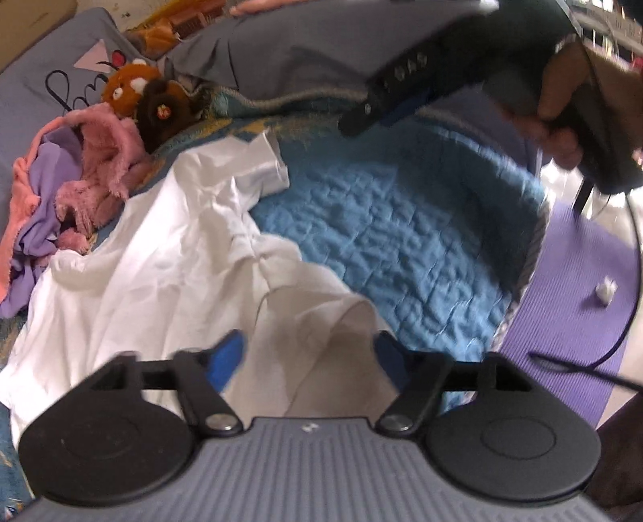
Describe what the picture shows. A gripper reaches toward a rumpled white garment on a blue quilted cover, with plush toys and soft pink and purple fabric to the left, and a hand holding a black corded device above a purple mat on the right.
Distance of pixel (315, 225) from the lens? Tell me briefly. Estimated at 9.9 in.
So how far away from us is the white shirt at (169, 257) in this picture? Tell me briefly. Looks like 10.0 in.
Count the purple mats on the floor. One
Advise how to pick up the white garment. Pinch a raised fold and lift gently
